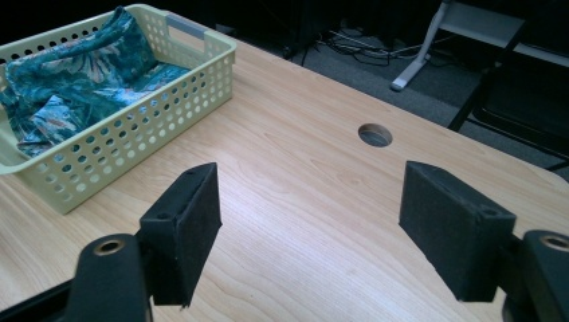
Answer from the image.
- Depth comparison between the spot at (354, 14) and the basket seen at (121, 114): which is farther? Use a full sentence.
- Measured from the camera, the farther of the spot at (354, 14) and the basket seen at (121, 114) is the spot at (354, 14).
- What distance separates the spot at (279, 287) from the basket seen at (121, 114)? Use a full sentence.
- The distance of the spot at (279, 287) from the basket seen at (121, 114) is about 0.227 meters.
- Estimate the distance between the camera and the spot at (59, 238). Use a full sentence.
- The distance between the lens and the spot at (59, 238) is 0.283 meters.
- The spot at (102, 234) — depth? Use a full sentence.
- Seen from the camera, the spot at (102, 234) lies at a depth of 0.289 meters.
- What's the depth of the spot at (349, 251) in this frame? Use a full sentence.
- Along the camera's viewing axis, the spot at (349, 251) is 0.298 meters out.
- Give me the depth of the spot at (279, 287). Use a full sentence.
- The spot at (279, 287) lies at roughly 0.269 meters from the camera.
